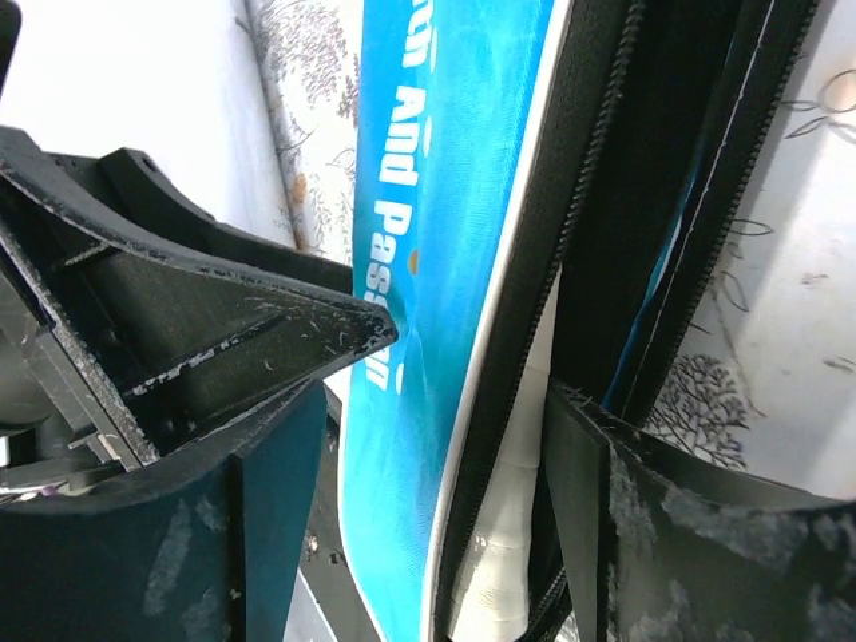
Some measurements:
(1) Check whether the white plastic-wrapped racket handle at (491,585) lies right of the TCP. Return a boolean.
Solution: True
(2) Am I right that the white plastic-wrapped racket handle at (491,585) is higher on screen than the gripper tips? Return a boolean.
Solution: False
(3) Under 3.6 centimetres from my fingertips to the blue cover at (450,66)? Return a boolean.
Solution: False
